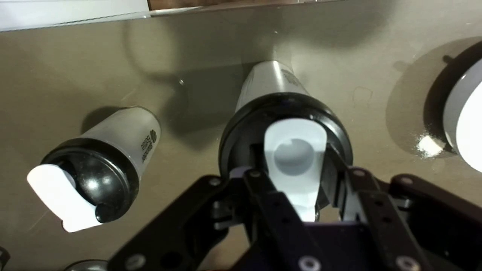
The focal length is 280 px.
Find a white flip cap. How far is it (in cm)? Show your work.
Pixel: (51, 181)
Endpoints: (38, 165), (87, 227)
Apparent size = sqrt((87 - 38)**2 + (227 - 165)**2) = 79 px
Physical size ~ 7.3 cm
Depth = focal length * physical size / apparent size = 280 * 7.3 / 79 = 25.9 cm
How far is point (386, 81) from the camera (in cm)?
36.1
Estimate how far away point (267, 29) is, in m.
0.34
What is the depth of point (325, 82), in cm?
36.4
